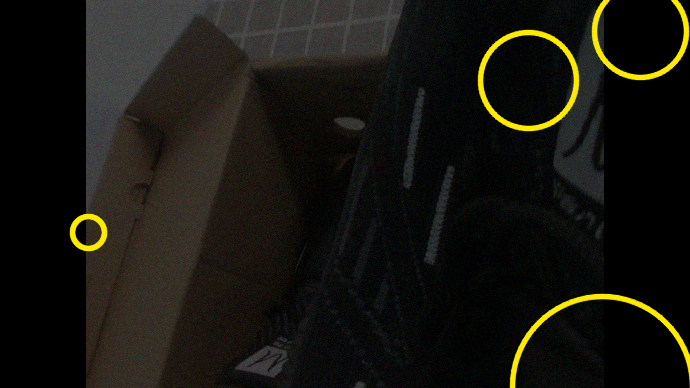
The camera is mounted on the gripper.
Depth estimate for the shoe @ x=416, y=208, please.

approx. 129 millimetres

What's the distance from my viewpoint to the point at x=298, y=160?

approx. 390 millimetres

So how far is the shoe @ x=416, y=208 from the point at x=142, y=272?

approx. 316 millimetres

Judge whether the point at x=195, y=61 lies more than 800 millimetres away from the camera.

no

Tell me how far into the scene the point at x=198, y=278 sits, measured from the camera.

approx. 302 millimetres

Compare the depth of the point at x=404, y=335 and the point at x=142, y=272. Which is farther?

the point at x=142, y=272

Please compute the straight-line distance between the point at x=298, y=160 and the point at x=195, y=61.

approx. 98 millimetres

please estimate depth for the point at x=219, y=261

approx. 315 millimetres

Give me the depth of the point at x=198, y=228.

approx. 313 millimetres

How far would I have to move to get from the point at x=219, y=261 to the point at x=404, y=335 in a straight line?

approx. 210 millimetres

